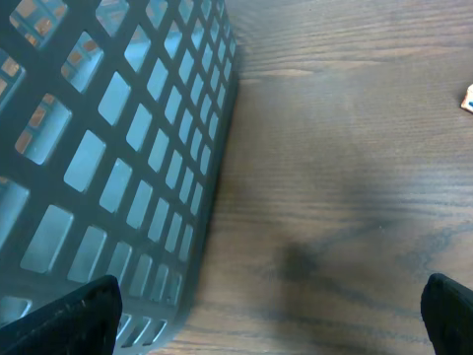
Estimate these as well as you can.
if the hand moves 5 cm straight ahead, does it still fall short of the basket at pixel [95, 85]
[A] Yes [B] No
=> A
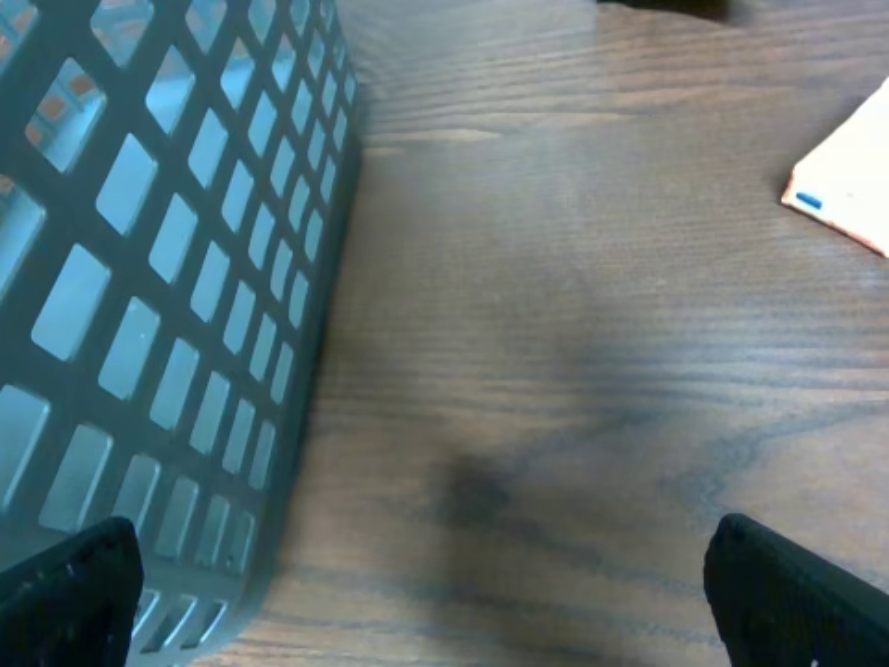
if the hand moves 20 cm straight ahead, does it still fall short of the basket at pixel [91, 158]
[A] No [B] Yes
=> A
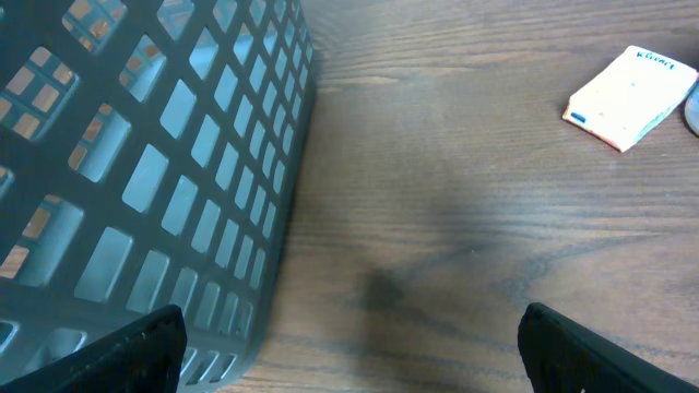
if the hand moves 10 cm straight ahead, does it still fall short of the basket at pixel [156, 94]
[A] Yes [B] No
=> B
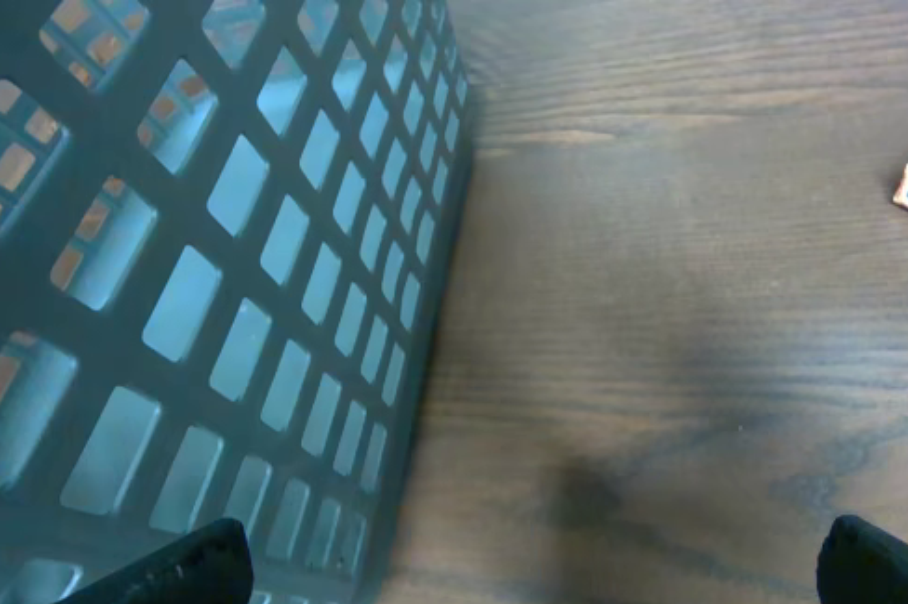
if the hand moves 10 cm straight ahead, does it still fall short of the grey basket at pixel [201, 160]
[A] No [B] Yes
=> A
